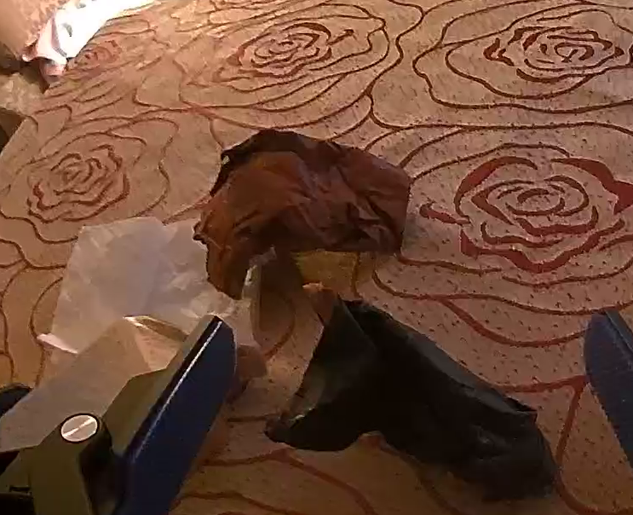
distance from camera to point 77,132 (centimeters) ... 29.9
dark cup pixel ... Not in the image.
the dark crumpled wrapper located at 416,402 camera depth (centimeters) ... 11.6
